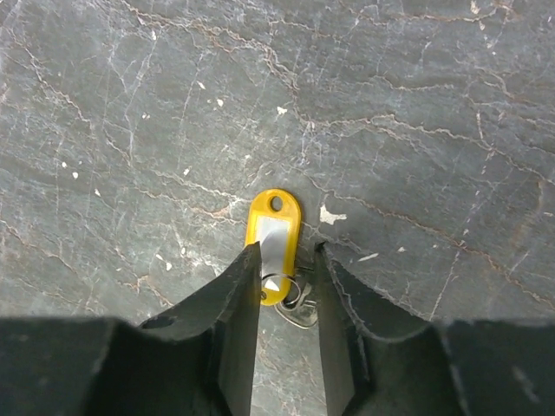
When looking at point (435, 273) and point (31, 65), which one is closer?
point (435, 273)

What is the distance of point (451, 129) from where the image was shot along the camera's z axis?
0.447 feet

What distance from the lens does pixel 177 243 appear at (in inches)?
6.57

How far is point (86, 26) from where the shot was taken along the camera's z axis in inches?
6.51

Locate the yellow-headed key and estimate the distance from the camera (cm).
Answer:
[274,227], 15.2 cm

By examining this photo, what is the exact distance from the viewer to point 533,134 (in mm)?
130

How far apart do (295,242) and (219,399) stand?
0.09 m

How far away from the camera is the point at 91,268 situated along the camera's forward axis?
0.18m

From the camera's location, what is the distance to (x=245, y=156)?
155mm

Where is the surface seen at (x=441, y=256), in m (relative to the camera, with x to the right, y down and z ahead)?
(0.064, 0.019, 0.142)

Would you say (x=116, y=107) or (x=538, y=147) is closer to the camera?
(x=538, y=147)

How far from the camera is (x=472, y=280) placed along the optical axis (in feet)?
0.46

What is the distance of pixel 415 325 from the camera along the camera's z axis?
0.07 metres

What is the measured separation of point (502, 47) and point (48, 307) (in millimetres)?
227

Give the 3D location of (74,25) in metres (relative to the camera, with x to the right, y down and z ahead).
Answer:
(-0.089, -0.080, 0.167)

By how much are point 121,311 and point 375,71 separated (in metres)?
0.15

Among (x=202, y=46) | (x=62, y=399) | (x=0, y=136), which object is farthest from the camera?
(x=0, y=136)

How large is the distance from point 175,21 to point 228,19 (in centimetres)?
2.3
